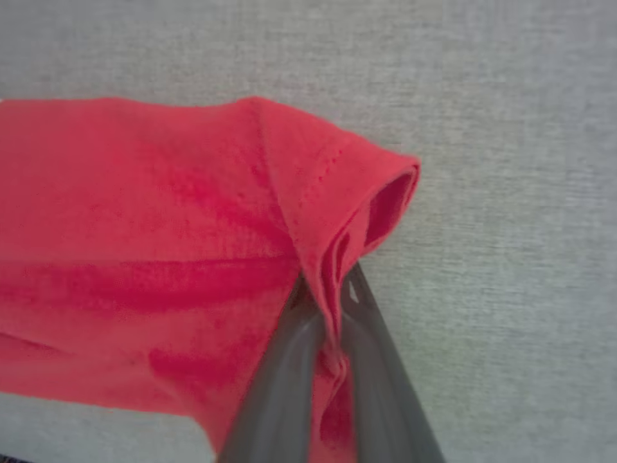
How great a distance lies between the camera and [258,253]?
0.351 feet

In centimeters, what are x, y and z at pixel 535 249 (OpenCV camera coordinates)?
(7.2, 0.6, 9.7)

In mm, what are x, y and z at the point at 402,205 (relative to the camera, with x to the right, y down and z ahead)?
(28, -8, 94)

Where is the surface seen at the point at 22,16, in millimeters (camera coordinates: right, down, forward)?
(-105, -79, 113)

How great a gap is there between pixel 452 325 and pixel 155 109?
12.1 cm

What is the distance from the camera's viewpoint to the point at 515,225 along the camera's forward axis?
9.6cm

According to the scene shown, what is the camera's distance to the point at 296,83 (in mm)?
100

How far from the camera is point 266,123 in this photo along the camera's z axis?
9.3 cm

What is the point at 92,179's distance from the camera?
0.369ft

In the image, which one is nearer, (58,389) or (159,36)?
(159,36)

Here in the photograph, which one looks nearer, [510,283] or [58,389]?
[510,283]

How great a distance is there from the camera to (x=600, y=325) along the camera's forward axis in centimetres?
9.7

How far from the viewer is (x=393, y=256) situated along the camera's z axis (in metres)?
0.10

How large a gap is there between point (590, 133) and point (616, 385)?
0.278 feet

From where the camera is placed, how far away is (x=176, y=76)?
0.10m

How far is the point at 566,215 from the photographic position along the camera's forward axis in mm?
94

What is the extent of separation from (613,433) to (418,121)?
12.9cm

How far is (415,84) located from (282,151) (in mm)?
46

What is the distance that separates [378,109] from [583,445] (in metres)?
0.14

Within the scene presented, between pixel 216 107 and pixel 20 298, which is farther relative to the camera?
pixel 20 298

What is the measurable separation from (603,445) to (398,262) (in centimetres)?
10.1
